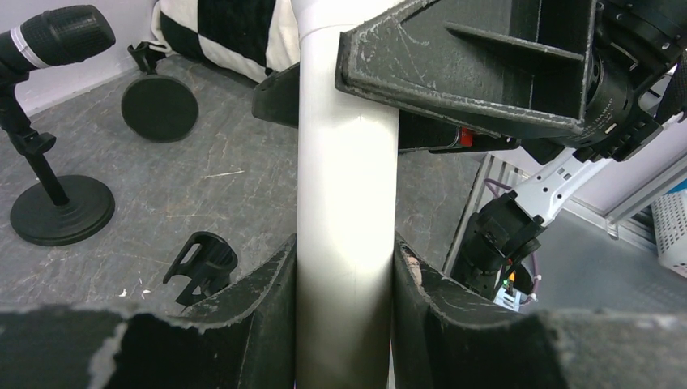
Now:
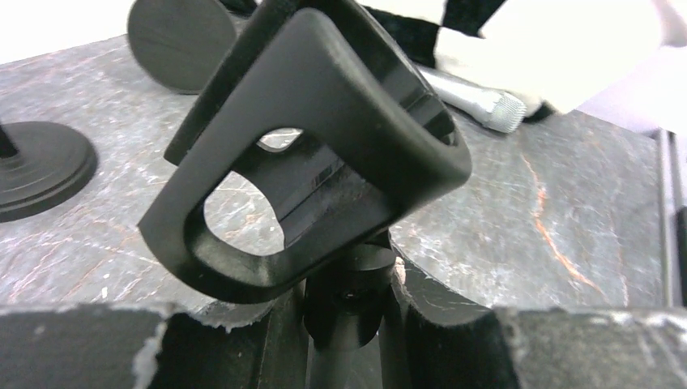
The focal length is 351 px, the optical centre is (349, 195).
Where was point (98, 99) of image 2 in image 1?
[100, 149]
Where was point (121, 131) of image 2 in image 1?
[123, 176]
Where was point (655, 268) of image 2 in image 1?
[445, 250]
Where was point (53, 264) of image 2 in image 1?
[108, 267]
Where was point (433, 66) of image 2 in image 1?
hidden
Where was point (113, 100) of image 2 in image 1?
[110, 150]
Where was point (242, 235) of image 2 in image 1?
hidden
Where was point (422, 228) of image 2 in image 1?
hidden
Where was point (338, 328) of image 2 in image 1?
moved
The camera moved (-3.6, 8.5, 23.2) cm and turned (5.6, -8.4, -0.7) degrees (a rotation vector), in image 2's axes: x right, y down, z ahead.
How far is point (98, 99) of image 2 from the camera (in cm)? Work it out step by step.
In image 1: (100, 149)
Lens distortion: small
Corrected for the turn = (100, 149) rotated by (-5.6, 8.4, 0.7) degrees = (172, 184)
Parallax in y = 184 - 99 = 85 px
Pixels from centre = 184 - 195 = -11 px
Depth = (focal length * move down - pixels from centre * move ahead) / parallax = (351 * 8.5 - (-11) * 23.2) / 85 = (2983.5 - (-255.2)) / 85 = 3238.7 / 85 = 38.1 cm
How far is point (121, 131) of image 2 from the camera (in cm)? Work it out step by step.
In image 1: (123, 176)
Lens distortion: small
Corrected for the turn = (123, 176) rotated by (-5.6, 8.4, 0.7) degrees = (190, 208)
Parallax in y = 208 - 131 = 77 px
Pixels from centre = 208 - 195 = 13 px
Depth = (focal length * move down - pixels from centre * move ahead) / parallax = (351 * 8.5 - 13 * 23.2) / 77 = (2983.5 - 301.6) / 77 = 2681.9 / 77 = 34.8 cm
